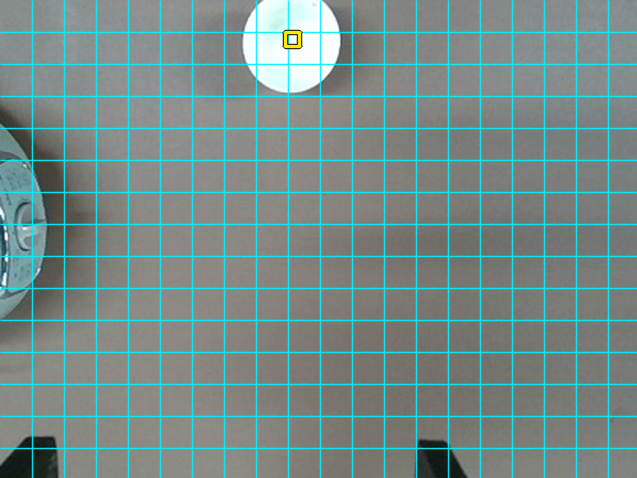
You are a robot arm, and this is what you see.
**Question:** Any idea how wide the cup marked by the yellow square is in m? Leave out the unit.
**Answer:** 0.080

